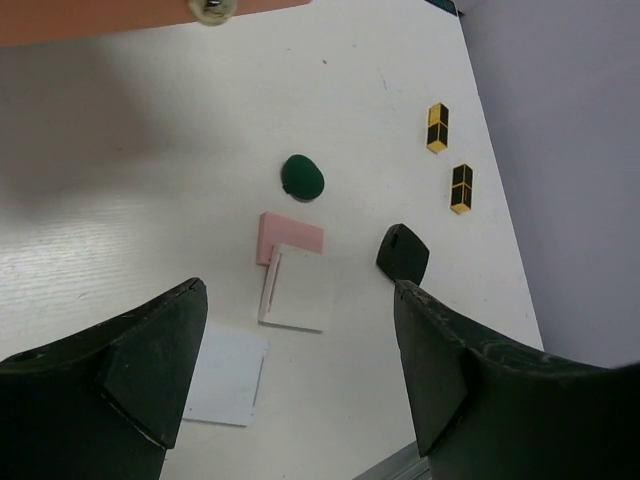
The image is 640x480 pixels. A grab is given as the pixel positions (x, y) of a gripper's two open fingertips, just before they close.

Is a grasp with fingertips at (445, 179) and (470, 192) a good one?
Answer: Yes

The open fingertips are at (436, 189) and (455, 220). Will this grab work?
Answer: No

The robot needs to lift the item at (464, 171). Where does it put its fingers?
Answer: [[457, 164], [458, 215]]

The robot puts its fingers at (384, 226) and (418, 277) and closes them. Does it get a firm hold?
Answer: Yes

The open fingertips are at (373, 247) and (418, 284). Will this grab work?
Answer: Yes

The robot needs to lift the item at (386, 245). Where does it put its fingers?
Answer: [[390, 218], [406, 285]]

